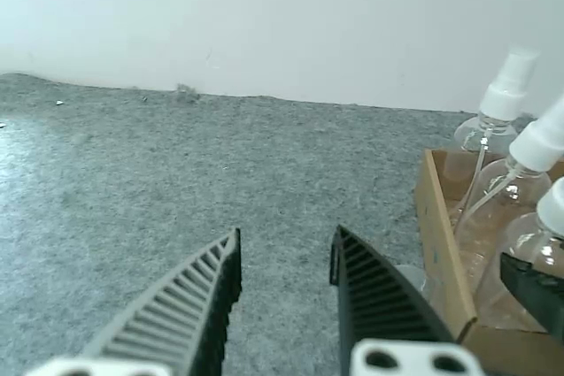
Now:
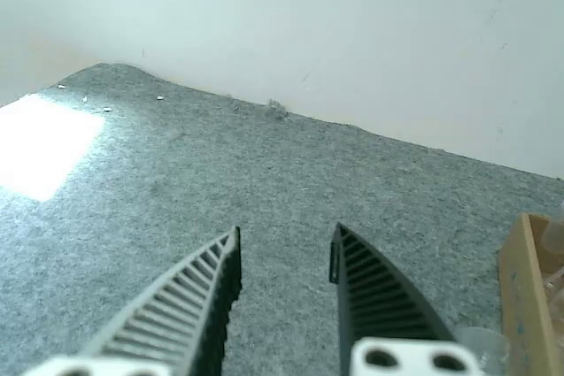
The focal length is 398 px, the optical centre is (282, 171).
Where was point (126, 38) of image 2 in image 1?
[8, 45]
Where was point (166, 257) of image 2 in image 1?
[88, 267]
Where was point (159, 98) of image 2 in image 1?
[59, 103]
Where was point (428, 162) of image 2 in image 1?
[343, 118]
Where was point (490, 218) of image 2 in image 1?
[404, 160]
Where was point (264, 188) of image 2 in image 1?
[183, 176]
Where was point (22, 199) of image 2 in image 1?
out of view
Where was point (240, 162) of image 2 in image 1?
[155, 154]
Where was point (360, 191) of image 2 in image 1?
[281, 159]
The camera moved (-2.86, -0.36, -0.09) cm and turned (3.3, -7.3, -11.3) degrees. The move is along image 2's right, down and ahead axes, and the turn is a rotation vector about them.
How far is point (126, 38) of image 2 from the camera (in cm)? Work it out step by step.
Same point in image 1: (8, 45)
Lens distortion: small
Corrected for the turn = (8, 45) rotated by (-3.3, 7.3, 11.3) degrees = (105, 36)
Disparity in x = 105 - 126 = -21 px
Pixels from centre = 105 - 282 = -177 px
Depth = (focal length × move right - pixels from centre × move ahead) / disparity = (398 × (-2.86) - (-177) × (-0.09)) / (-21) = (-1138.28 - 15.93) / (-21) = -1154.21 / (-21) = 55.0 cm
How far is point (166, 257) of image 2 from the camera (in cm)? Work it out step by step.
Same point in image 1: (88, 267)
Lens distortion: small
Corrected for the turn = (88, 267) rotated by (-3.3, 7.3, 11.3) degrees = (129, 252)
Disparity in x = 129 - 166 = -37 px
Pixels from centre = 129 - 282 = -153 px
Depth = (focal length × move right - pixels from centre × move ahead) / disparity = (398 × (-2.86) - (-153) × (-0.09)) / (-37) = (-1138.28 - 13.77) / (-37) = -1152.05 / (-37) = 31.1 cm
